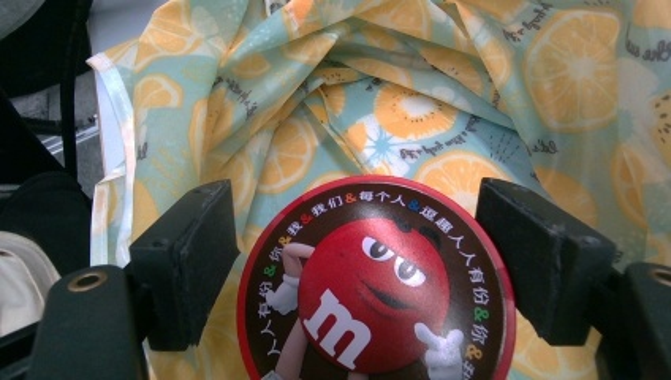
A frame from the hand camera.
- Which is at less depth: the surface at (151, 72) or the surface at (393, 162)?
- The surface at (151, 72).
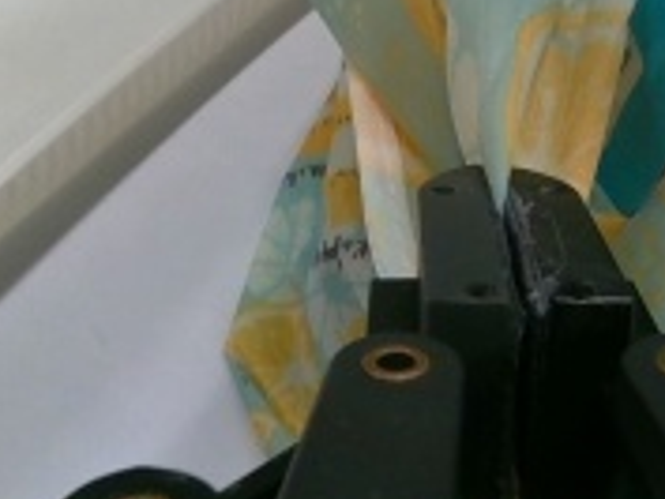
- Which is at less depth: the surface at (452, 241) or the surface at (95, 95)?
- The surface at (452, 241).
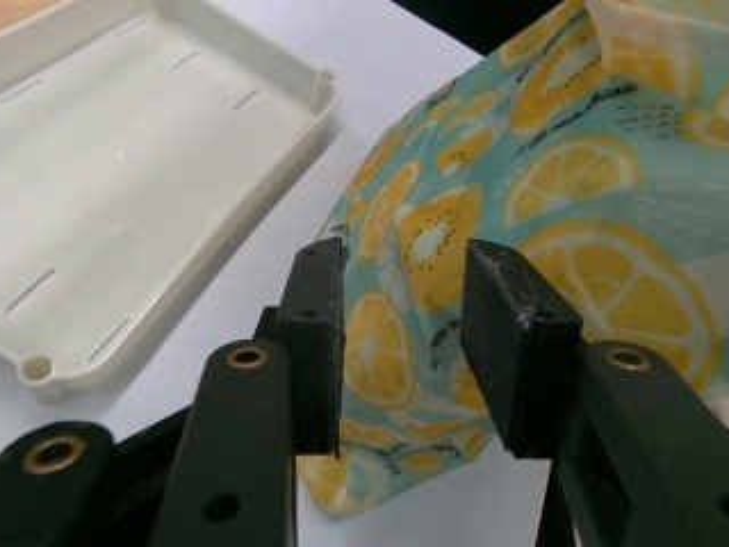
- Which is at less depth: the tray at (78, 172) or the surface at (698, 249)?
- The surface at (698, 249).
